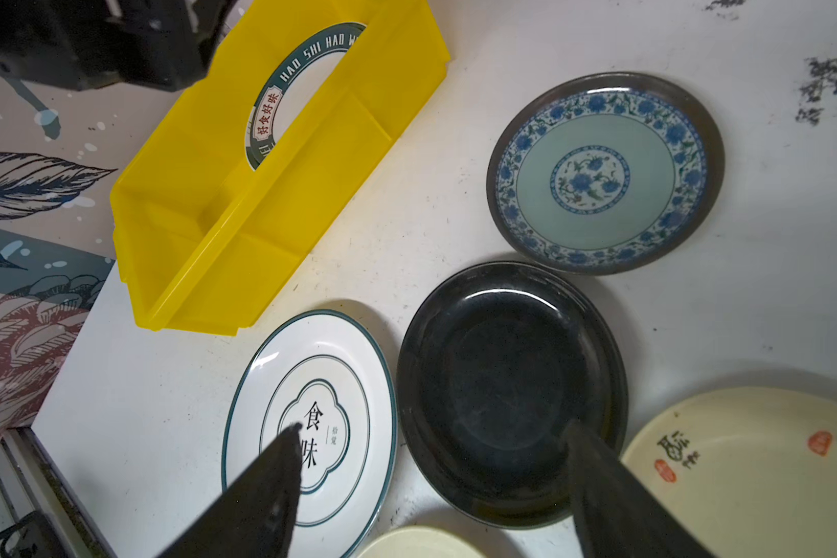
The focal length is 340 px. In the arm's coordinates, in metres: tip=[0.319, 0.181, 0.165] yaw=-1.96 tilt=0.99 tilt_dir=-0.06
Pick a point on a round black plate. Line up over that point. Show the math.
Round black plate: pixel (504, 369)
Spot straight below the gripper: (542, 433)
Offset right in the image ≈ -0.020 m
Offset up in the image ≈ 0.036 m
Image right, in the arm's axes = (cos(yaw), sin(yaw)) = (cos(-1.96), sin(-1.96)) = (-0.379, -0.925)
Image up, in the arm's axes = (-sin(yaw), cos(yaw)) = (0.925, -0.379)
Move = offset right × image right + offset up × image up = -0.020 × (-0.379, -0.925) + 0.036 × (0.925, -0.379) = (0.041, 0.005) m
Target = tip + move = (0.319, 0.181) + (0.041, 0.005) = (0.360, 0.186) m
Distance to move = √(0.041² + 0.005²) = 0.041 m
Already lined up (within 0.02 m)? 0.041 ≥ 0.02, so no
